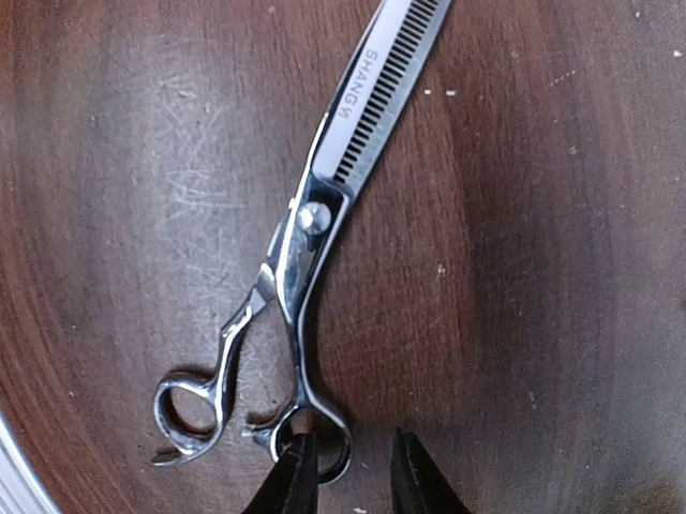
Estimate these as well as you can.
<question>I'm wondering how far the spot at pixel <278, 150> is from the spot at pixel <331, 275>. Use metres.</question>
<answer>0.03 m</answer>
<question>Taking 0.1 m as the threshold, is the spot at pixel <278, 150> beyond it from the camera? Return a boolean.</question>
<answer>false</answer>
<question>How far off is the spot at pixel <331, 275> from whoever took this picture, in metres?</question>
<answer>0.09 m</answer>
<question>So how far is the spot at pixel <307, 35> from the spot at pixel <139, 206>, in metres?</question>
<answer>0.06 m</answer>
<question>If I drew a straight line from the spot at pixel <206, 402> to the spot at pixel <620, 258>, how long would it be, in metres?</question>
<answer>0.13 m</answer>
